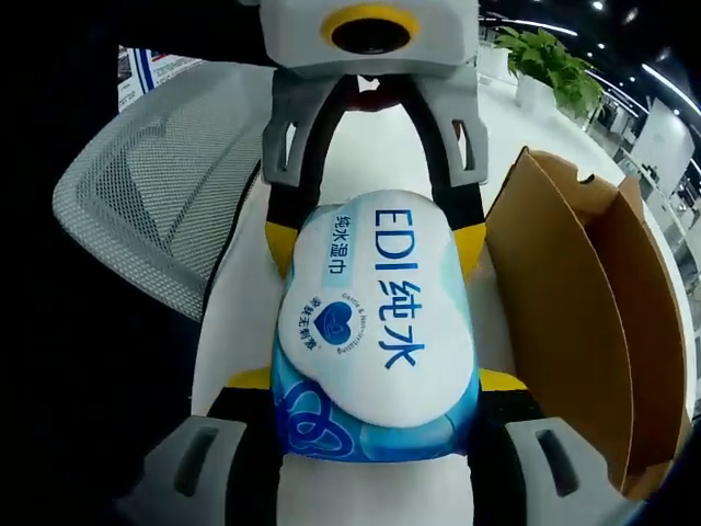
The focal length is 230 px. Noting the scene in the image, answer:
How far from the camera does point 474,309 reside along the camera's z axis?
149 mm

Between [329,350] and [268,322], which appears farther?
[268,322]

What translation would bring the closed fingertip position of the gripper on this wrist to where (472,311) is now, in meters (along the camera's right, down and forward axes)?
(0.062, -0.024, 0.021)

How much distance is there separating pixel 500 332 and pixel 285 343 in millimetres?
139

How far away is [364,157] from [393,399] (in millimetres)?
244

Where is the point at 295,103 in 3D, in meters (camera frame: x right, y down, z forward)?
(-0.034, -0.078, 0.085)

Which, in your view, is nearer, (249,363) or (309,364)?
(309,364)

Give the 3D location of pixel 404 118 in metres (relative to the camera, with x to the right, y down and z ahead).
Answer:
(0.059, -0.238, 0.311)

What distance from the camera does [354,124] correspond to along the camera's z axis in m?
0.294

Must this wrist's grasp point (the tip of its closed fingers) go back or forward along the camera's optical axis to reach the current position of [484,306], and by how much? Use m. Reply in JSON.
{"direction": "forward", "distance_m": 0.023}

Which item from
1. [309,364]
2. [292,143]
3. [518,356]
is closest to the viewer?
[309,364]

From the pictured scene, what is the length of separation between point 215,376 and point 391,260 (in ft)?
0.457

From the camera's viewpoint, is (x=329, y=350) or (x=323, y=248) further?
(x=323, y=248)

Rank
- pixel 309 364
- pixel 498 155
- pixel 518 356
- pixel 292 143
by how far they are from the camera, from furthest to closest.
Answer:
pixel 498 155 → pixel 518 356 → pixel 292 143 → pixel 309 364

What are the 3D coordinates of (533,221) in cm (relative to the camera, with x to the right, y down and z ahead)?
(10.1, -2.8, 11.2)

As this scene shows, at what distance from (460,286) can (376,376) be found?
0.050 metres

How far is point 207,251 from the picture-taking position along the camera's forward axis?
6.56 inches

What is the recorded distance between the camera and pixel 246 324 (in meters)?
0.140

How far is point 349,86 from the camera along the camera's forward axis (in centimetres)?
8.8

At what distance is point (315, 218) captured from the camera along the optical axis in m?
0.111

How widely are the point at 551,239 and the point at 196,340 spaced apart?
24.2 centimetres

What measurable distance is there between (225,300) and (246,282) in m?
0.023

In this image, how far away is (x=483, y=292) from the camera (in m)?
0.156

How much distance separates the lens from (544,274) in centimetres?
10.3

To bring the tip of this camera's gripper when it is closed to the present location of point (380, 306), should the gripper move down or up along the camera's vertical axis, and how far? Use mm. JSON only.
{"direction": "up", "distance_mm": 41}

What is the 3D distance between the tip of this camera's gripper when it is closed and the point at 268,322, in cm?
8.1

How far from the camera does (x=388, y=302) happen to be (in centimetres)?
8.4
